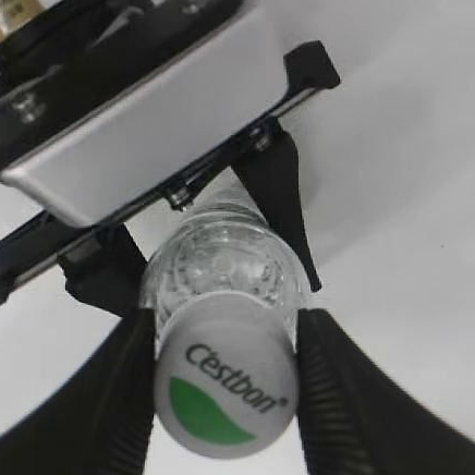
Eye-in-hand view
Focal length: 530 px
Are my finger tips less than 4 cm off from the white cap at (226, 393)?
Yes
